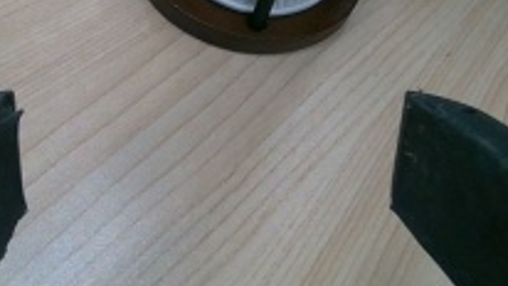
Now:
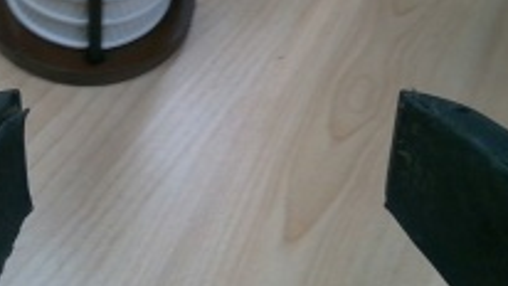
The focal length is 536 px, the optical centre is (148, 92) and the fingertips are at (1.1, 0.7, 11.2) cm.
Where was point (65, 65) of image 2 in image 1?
[225, 26]
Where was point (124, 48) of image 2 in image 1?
[289, 17]
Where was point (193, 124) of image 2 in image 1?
[352, 109]
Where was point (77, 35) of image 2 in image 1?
out of view
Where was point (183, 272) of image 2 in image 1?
[338, 263]
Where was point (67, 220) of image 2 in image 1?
[215, 188]
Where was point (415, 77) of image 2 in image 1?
out of view
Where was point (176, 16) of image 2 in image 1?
out of view
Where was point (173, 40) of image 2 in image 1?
[336, 18]
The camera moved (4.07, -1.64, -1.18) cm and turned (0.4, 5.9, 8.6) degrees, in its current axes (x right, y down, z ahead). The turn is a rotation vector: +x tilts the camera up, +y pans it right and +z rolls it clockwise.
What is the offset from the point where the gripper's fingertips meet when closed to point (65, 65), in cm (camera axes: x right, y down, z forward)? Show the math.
In image 1: (225, 26)
Lens distortion: small
Without the rotation = (225, 26) rotated by (-0.4, -5.9, -8.6) degrees = (159, 24)
Parallax in x = 159 - 65 = 94 px
Pixels from centre = 159 - 148 = 11 px
Depth = (focal length · move right - pixels from centre · move ahead) / parallax = (536 · 4.07 - 11 · (-1.18)) / 94 = (2181.52 - (-12.98)) / 94 = 2194.5 / 94 = 23.3 cm
Right of the camera = (x - centre x) · depth / focal length = (65 - 148) · 23.3 / 536 = -3.6 cm
Down from the camera = (y - centre y) · depth / focal length = (65 - 92) · 23.3 / 536 = -1.2 cm
Offset = (right, down, depth) - fingertips = (-3.6, -1.2, 23.3) - (1.1, 0.7, 11.2) = (-4.7, -1.9, 12.1) cm
Is that point where the fingertips would close? no
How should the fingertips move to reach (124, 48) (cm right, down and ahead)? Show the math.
In image 1: (289, 17)
Lens distortion: small
Without the rotation = (289, 17) rotated by (-0.4, -5.9, -8.6) degrees = (219, 7)
Parallax in x = 219 - 124 = 95 px
Pixels from centre = 219 - 148 = 71 px
Depth = (focal length · move right - pixels from centre · move ahead) / parallax = (536 · 4.07 - 71 · (-1.18)) / 95 = (2181.52 - (-83.78)) / 95 = 2265.3 / 95 = 23.8 cm
Right of the camera = (x - centre x) · depth / focal length = (124 - 148) · 23.8 / 536 = -1.1 cm
Down from the camera = (y - centre y) · depth / focal length = (48 - 92) · 23.8 / 536 = -2.0 cm
Offset = (right, down, depth) - fingertips = (-1.1, -2.0, 23.8) - (1.1, 0.7, 11.2) = (-2.2, -2.7, 12.6) cm
Is that point where the fingertips would close? no
